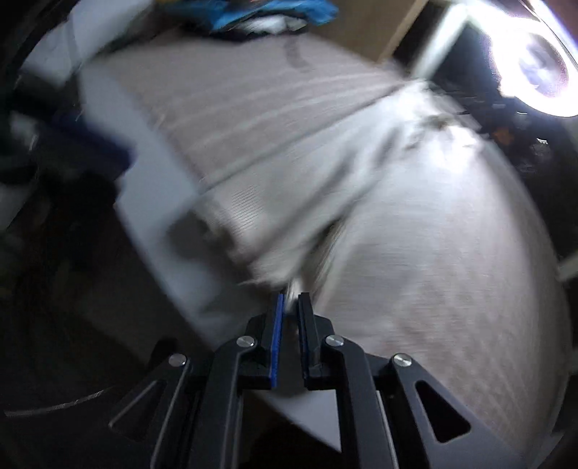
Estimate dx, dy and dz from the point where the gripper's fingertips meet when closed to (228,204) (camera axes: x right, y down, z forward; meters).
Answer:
(-0.038, -0.058, 0.001)

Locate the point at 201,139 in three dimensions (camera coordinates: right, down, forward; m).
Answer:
(-0.076, -0.087, 0.168)

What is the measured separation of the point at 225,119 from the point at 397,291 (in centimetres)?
20.4

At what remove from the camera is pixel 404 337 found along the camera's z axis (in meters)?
0.12

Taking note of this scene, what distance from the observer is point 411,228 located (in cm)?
15.4

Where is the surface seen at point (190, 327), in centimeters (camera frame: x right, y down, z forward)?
(-5.7, 5.0, 11.2)

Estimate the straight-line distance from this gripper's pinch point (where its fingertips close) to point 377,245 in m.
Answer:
0.07

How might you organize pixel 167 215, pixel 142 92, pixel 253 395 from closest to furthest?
pixel 253 395
pixel 167 215
pixel 142 92

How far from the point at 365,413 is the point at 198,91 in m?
0.29

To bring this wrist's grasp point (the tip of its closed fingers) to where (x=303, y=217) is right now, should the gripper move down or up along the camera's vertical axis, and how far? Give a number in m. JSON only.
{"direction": "up", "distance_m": 0.050}

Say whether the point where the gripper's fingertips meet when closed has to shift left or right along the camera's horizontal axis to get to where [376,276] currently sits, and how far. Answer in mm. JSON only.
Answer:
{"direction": "right", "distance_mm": 54}

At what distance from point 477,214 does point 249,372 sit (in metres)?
0.28

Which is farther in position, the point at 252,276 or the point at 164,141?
the point at 164,141

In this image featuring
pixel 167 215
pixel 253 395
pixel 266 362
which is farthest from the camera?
pixel 167 215

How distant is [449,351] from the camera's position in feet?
0.40

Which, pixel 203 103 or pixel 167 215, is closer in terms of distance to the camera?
pixel 167 215

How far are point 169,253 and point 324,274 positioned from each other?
96 millimetres

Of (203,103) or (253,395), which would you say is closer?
(253,395)

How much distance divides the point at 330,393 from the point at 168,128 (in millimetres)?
249

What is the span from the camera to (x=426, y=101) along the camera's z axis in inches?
12.54

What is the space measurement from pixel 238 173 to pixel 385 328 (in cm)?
14.4

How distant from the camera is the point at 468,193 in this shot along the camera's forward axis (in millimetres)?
209

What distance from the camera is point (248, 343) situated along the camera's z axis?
0.07m

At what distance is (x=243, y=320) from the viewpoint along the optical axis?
119 millimetres

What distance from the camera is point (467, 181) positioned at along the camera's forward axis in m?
0.22

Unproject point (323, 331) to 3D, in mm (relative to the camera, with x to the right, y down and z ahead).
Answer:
(13, 36, 83)

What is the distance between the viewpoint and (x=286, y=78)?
23.8 centimetres
